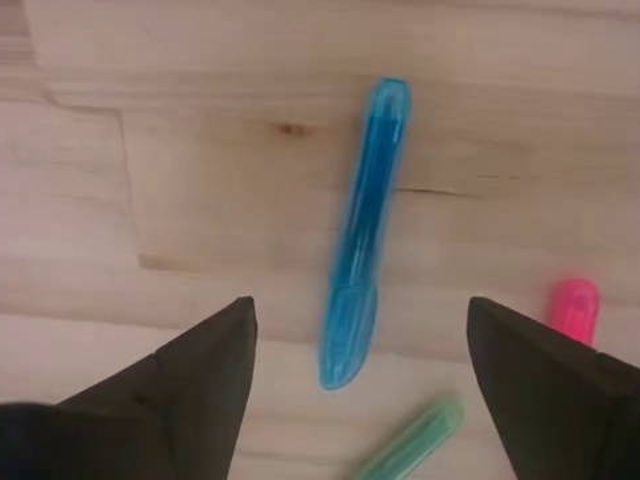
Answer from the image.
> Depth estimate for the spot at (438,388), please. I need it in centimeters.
Its depth is about 13.7 centimeters.
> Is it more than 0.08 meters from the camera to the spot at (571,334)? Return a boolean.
true
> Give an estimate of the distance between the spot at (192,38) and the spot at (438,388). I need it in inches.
About 4.8 inches, straight-line.
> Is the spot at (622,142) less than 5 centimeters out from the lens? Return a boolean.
false
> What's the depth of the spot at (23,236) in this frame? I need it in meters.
Approximately 0.128 meters.
